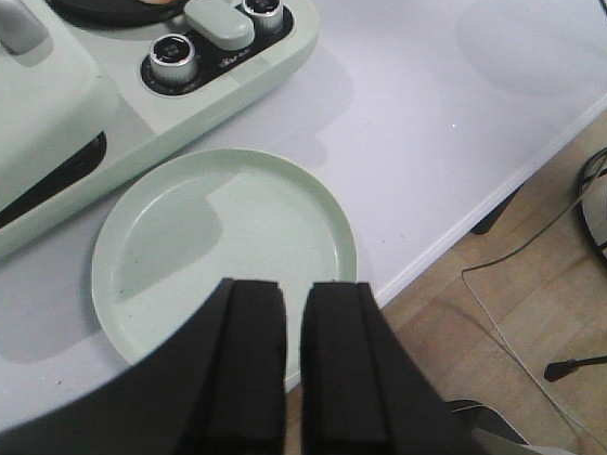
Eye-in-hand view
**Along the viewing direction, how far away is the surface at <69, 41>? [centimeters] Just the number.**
31

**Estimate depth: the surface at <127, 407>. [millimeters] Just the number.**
69

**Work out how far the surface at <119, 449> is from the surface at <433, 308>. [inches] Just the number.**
48

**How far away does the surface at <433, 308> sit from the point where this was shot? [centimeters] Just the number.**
123

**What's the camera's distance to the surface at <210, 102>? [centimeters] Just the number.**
38

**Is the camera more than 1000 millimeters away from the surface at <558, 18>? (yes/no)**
No.

